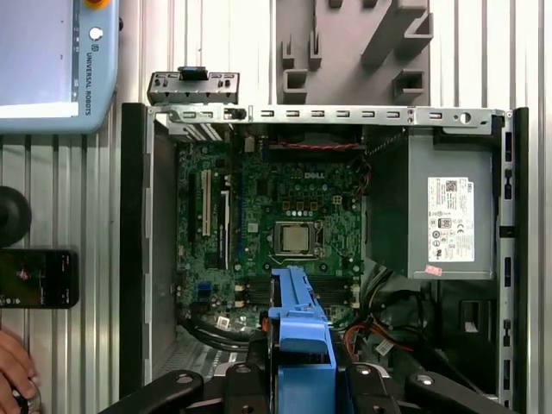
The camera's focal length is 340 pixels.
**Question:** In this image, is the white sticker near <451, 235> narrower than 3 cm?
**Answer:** no

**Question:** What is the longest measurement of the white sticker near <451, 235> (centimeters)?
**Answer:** Around 8 cm long.

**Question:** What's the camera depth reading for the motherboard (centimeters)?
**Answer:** I'd say 45 cm.

